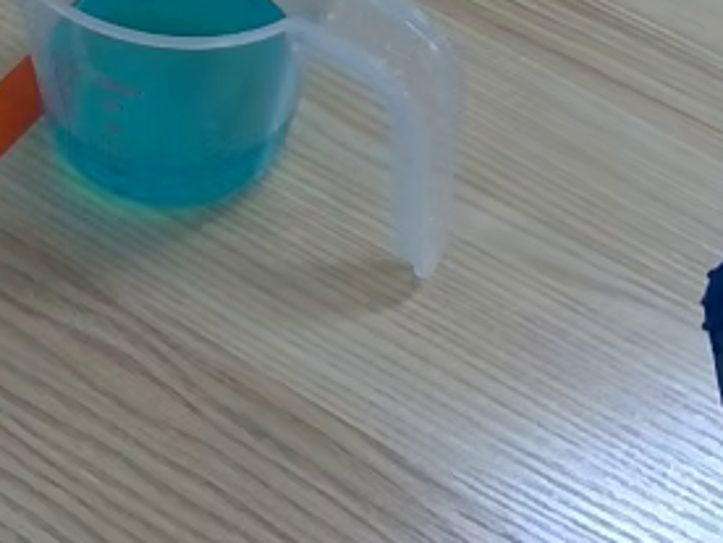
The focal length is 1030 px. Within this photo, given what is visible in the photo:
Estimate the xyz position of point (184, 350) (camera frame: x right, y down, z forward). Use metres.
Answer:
(-0.053, 0.023, 0.308)

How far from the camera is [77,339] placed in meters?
0.31

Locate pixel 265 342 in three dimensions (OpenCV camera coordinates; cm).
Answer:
(-2.9, 2.1, 31.1)

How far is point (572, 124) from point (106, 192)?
0.531 feet

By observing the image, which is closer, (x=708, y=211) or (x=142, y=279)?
(x=142, y=279)

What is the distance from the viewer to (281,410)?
0.989 feet

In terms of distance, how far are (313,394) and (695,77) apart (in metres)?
0.19

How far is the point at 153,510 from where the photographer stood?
11.21 inches

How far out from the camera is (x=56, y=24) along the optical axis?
25.7 centimetres

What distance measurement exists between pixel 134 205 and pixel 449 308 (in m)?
0.10

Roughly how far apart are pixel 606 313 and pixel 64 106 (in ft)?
0.58

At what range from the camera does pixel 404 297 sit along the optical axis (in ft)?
1.06

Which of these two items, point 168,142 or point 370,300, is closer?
point 168,142

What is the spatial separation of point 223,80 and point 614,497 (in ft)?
0.53

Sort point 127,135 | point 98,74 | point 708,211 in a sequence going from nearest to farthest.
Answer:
1. point 98,74
2. point 127,135
3. point 708,211

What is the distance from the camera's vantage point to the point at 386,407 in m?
0.30

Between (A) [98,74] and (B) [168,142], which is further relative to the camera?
(B) [168,142]

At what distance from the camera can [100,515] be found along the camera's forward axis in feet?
0.93

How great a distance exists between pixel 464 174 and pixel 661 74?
9.1cm

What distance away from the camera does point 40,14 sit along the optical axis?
0.856 ft

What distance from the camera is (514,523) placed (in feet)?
0.96

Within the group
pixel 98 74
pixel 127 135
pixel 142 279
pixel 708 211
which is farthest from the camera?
pixel 708 211

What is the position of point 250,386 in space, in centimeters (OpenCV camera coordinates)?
(-3.3, 3.4, 30.4)
